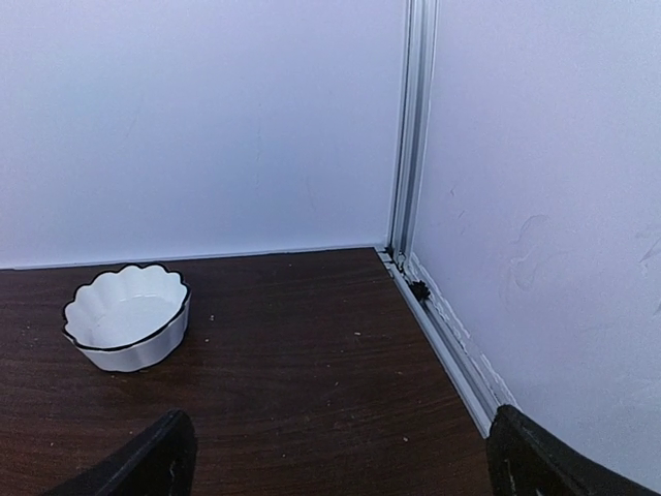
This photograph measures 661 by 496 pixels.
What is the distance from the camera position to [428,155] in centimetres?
46.2

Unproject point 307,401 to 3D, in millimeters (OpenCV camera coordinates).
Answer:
(-23, 129, 272)

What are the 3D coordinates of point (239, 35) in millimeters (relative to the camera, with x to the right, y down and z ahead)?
(-122, -265, 377)

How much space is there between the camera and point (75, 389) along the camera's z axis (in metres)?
0.246

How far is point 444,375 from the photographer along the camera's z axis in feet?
0.977

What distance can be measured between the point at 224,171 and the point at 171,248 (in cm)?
14.2

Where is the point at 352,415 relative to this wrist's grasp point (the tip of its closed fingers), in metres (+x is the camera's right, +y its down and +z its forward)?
(0.012, 0.082, 0.168)

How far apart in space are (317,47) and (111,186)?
1.118ft

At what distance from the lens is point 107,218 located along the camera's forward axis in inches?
17.23

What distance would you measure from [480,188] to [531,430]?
12.40 inches

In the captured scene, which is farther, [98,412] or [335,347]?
[335,347]

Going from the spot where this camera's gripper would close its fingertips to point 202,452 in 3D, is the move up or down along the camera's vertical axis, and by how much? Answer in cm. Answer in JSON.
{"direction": "down", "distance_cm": 10.0}

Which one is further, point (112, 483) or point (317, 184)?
point (317, 184)

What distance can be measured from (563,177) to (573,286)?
0.281 feet

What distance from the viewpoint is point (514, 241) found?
0.983 ft

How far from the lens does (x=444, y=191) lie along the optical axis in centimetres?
42.5

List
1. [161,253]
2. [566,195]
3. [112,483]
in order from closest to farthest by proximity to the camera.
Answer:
1. [112,483]
2. [566,195]
3. [161,253]

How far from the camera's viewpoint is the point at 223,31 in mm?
369

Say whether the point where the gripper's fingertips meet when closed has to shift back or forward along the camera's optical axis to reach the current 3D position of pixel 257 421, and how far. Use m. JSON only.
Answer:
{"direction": "forward", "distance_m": 0.158}

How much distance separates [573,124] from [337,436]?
299 mm

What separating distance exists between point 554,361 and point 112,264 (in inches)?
21.63

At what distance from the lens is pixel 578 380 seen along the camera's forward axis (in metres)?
0.214

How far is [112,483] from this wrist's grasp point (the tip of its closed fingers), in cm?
6.4

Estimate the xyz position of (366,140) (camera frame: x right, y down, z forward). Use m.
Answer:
(0.043, -0.147, 0.473)

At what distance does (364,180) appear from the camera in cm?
49.8

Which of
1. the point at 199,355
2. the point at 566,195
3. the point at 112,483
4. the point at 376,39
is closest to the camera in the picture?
the point at 112,483
